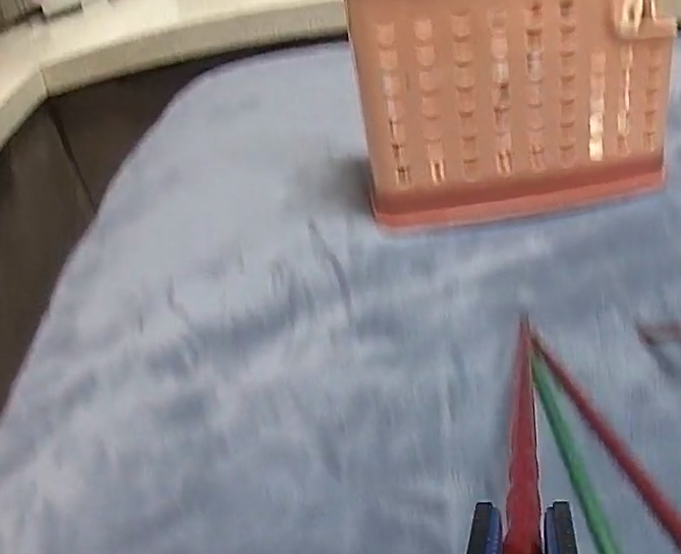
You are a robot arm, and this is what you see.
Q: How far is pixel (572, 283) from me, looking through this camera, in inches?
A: Around 12.0 inches.
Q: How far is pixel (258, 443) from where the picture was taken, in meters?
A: The camera is 0.270 meters from pixel (258, 443).
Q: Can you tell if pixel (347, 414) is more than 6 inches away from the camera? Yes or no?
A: Yes
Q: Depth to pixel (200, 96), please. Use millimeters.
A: Approximately 608 millimeters.
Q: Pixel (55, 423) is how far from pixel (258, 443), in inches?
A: Estimated: 5.0 inches.
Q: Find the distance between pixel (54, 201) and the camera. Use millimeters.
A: Its depth is about 735 millimeters.
